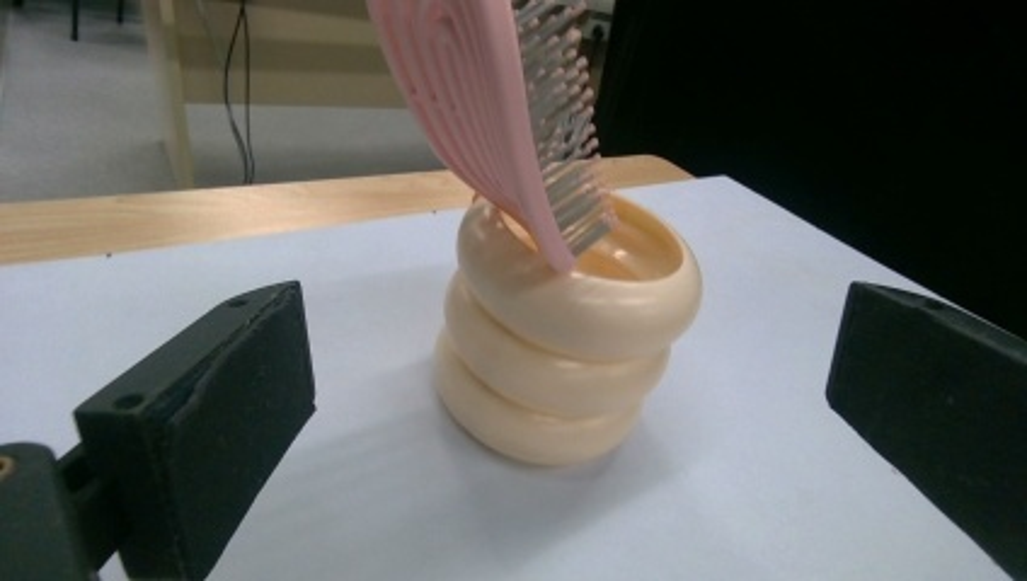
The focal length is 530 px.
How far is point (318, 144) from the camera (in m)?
1.970
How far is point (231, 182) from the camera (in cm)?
160.6
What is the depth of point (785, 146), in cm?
106.7
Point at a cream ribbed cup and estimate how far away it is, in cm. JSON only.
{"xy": [553, 340], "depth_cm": 18.9}
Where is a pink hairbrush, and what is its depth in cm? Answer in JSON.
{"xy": [490, 68], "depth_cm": 12.5}
